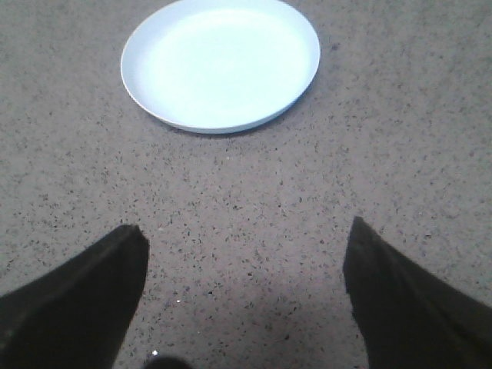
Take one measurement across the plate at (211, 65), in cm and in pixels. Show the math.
True span ≈ 17.9 cm
Edge pixels: (121, 66), (317, 66)
Apparent span = 317 - 121 = 196 px
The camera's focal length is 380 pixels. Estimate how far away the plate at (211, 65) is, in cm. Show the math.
Depth = focal length · true span / apparent span = 380 · 17.9 / 196 = 34.7 cm
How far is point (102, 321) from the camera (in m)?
0.09
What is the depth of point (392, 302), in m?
0.09
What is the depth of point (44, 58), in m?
0.39
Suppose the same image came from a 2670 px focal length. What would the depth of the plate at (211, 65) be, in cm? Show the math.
Depth = focal length · true span / apparent span = 2670 · 17.9 / 196 = 243.8 cm
